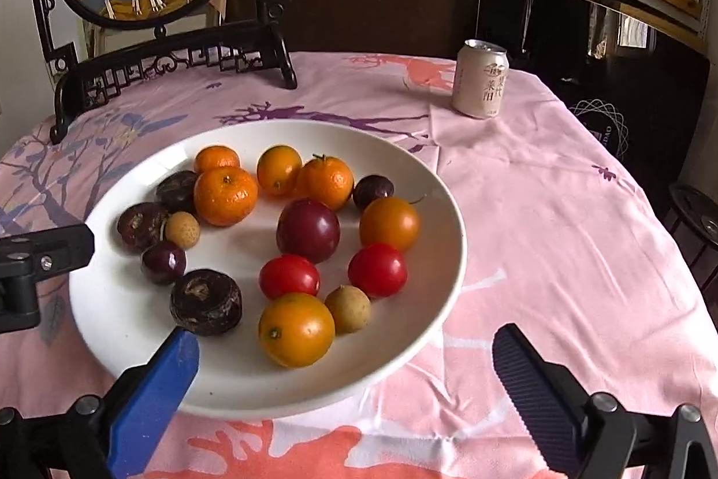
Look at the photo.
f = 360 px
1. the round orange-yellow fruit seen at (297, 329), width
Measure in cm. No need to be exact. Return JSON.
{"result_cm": 4}
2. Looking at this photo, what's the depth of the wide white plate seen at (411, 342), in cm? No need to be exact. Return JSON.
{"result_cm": 15}
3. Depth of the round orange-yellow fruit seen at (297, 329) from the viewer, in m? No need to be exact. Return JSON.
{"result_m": 0.15}
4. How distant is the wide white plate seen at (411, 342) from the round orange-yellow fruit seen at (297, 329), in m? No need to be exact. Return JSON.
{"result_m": 0.05}
